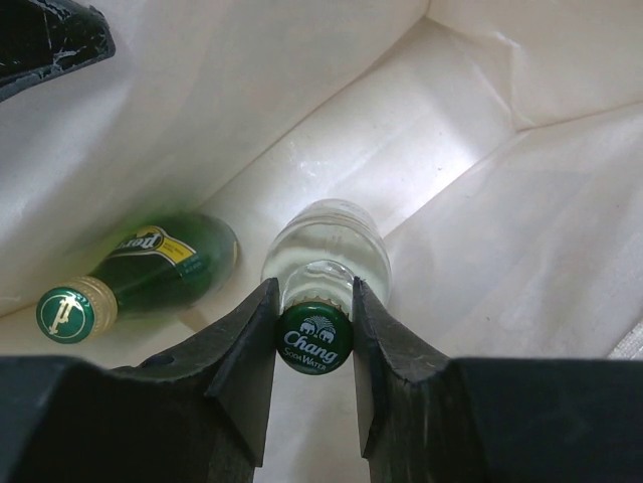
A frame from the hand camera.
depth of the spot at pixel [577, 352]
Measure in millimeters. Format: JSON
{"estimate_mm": 124}

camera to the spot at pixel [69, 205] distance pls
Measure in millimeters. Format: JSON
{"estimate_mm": 157}

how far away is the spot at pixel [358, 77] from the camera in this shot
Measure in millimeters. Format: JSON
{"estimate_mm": 325}

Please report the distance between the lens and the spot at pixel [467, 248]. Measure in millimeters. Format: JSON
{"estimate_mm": 239}

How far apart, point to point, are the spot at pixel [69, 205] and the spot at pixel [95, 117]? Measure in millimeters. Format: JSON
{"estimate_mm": 41}

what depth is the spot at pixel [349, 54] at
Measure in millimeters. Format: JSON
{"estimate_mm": 274}

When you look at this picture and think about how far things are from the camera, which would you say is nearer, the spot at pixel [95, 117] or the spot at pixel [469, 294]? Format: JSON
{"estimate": "spot at pixel [95, 117]"}

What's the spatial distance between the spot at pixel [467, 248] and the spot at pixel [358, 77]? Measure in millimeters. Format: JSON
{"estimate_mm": 174}

